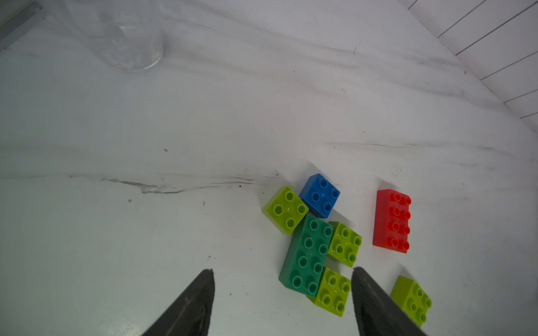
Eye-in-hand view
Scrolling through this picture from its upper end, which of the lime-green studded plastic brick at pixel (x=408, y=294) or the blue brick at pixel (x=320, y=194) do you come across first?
the blue brick
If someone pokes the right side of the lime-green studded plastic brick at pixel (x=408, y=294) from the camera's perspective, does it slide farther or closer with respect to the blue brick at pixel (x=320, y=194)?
closer
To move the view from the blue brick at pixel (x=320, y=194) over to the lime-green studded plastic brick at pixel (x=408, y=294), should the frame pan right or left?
right
